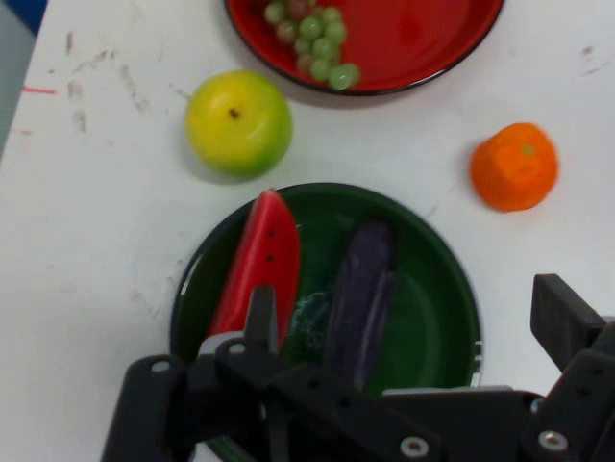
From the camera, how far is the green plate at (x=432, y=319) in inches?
16.9 in
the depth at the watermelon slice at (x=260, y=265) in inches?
15.4 in
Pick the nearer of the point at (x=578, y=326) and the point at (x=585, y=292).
the point at (x=578, y=326)
